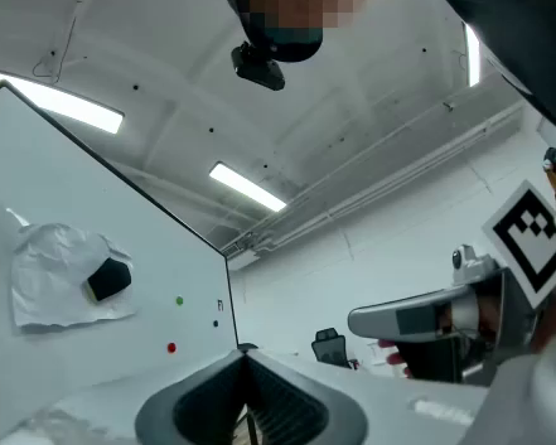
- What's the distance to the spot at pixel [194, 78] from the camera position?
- Around 1.777 m.
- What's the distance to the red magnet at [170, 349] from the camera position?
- Around 0.419 m.
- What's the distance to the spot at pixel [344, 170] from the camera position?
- Around 3.237 m.
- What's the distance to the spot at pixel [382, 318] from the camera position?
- Around 0.129 m.
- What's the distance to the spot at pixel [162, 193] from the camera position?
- Around 2.681 m.
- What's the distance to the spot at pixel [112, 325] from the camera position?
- Around 0.281 m.
